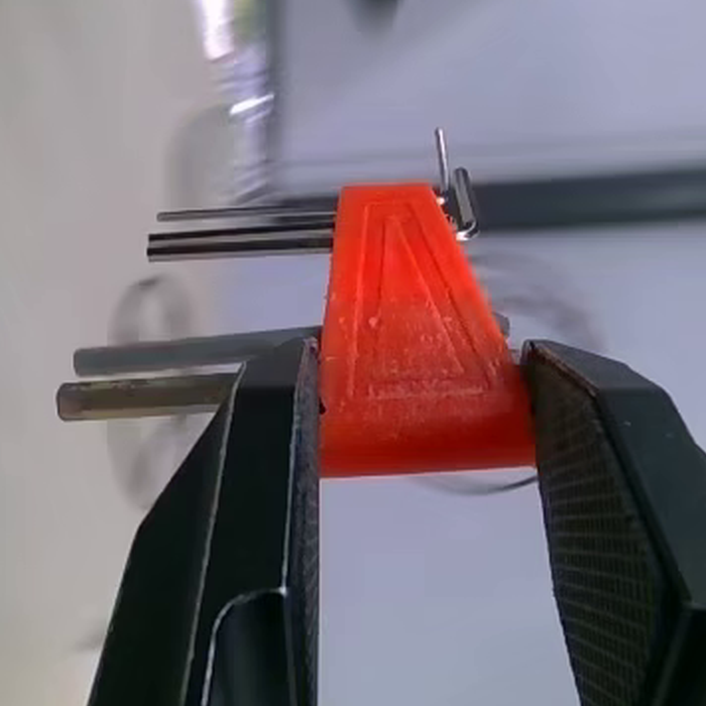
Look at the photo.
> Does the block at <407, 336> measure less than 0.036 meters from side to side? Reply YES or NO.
YES
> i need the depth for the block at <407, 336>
10.7 centimeters
